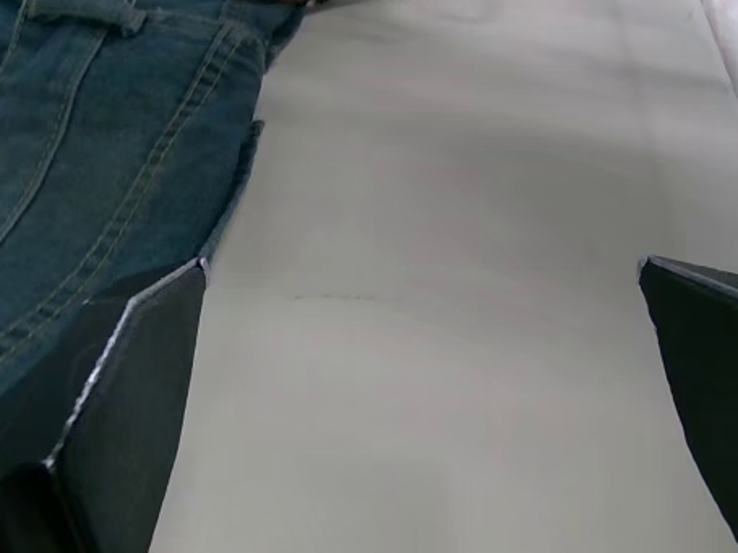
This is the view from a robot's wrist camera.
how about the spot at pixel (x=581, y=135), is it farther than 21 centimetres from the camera Yes.
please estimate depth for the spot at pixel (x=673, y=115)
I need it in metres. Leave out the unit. 0.33
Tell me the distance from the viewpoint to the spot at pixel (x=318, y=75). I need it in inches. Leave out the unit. 13
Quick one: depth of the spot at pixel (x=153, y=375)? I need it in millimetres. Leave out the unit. 79
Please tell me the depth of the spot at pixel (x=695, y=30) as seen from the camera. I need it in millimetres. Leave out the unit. 380
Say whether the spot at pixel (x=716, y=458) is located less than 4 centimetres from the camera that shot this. No.
